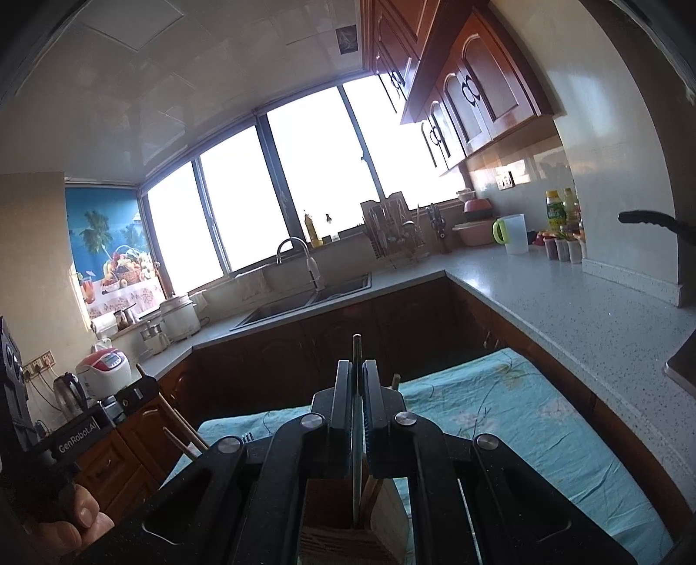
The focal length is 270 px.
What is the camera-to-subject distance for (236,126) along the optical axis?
165.5cm

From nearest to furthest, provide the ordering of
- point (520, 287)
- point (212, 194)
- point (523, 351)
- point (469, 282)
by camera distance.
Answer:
1. point (523, 351)
2. point (520, 287)
3. point (469, 282)
4. point (212, 194)

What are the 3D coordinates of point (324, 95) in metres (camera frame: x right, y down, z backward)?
(-0.222, -1.541, -1.597)

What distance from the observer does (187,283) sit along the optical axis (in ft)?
6.583

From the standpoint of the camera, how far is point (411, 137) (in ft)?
5.399

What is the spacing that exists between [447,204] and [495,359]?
1324mm

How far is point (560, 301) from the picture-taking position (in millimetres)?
485

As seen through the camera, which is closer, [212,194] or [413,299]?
[413,299]

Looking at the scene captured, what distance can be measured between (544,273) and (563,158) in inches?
19.70

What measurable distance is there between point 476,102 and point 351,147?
45.75 inches

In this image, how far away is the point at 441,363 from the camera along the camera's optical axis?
4.076ft

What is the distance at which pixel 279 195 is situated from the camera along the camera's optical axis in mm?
1797

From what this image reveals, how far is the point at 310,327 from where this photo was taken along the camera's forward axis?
124.6cm

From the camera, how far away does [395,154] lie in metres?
1.686

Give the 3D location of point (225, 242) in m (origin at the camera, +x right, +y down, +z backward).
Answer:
(-1.015, -0.445, -1.925)

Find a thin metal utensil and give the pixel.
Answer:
[356,456]

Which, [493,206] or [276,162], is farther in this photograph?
[276,162]

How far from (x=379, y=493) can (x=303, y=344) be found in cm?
113.3
